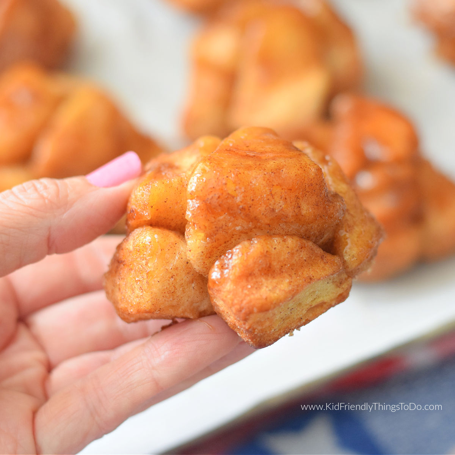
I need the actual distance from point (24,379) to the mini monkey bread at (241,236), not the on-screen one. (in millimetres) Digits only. 95
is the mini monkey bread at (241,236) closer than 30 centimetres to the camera yes
